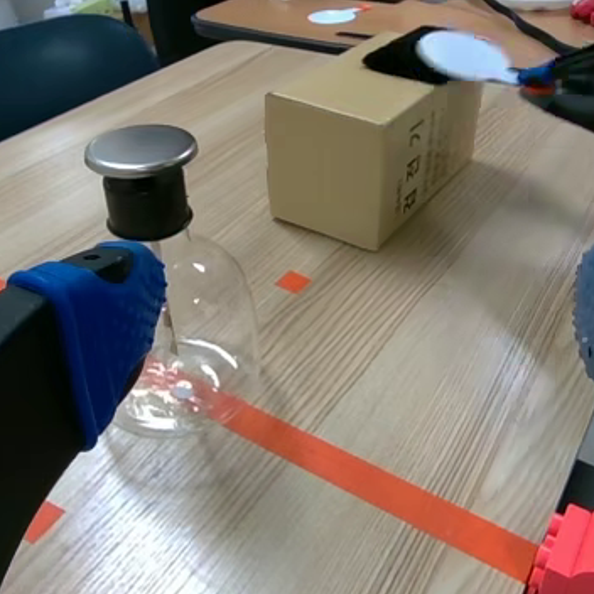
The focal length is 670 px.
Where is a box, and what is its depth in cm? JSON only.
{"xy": [363, 140], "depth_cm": 44.1}
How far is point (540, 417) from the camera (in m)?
0.354
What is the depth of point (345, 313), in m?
0.432
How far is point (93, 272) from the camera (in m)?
0.103
